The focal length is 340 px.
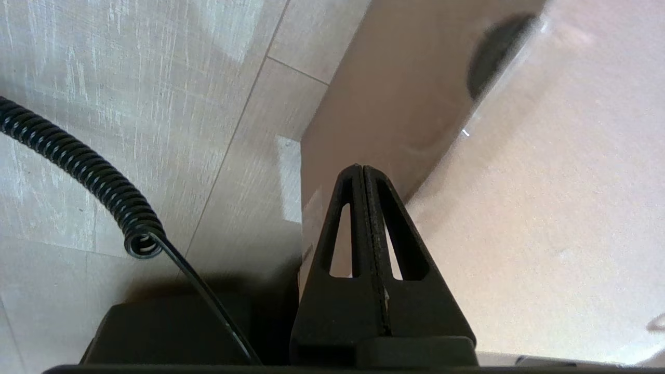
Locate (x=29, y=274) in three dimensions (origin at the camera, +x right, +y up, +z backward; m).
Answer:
(-0.350, -0.095, -0.386)

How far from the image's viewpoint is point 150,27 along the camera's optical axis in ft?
0.712

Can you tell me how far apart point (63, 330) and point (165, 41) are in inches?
19.34

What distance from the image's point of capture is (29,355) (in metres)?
0.533

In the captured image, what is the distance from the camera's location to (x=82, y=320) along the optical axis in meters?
0.473

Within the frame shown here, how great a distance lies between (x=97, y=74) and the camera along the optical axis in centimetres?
23.3

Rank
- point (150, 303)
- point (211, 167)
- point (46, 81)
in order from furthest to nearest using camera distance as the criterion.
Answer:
point (150, 303) > point (211, 167) > point (46, 81)

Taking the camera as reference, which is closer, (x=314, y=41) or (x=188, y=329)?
(x=314, y=41)

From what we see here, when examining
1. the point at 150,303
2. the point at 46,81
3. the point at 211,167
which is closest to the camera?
the point at 46,81

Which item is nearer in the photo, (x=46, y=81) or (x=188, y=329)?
(x=46, y=81)

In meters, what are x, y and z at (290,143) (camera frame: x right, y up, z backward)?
(-0.038, 0.044, -0.301)

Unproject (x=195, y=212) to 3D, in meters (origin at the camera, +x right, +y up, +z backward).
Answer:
(-0.143, -0.021, -0.349)

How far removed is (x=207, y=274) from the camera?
42.4 cm

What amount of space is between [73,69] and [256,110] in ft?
0.410

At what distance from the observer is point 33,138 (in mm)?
216

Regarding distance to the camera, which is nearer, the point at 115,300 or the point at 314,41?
the point at 314,41

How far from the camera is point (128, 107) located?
9.97 inches

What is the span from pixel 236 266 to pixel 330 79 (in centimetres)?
26.8

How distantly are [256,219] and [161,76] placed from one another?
0.577 ft

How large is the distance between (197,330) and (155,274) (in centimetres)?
9.6

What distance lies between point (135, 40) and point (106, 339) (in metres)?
0.333

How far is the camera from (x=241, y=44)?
9.23 inches

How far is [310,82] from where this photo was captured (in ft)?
0.855
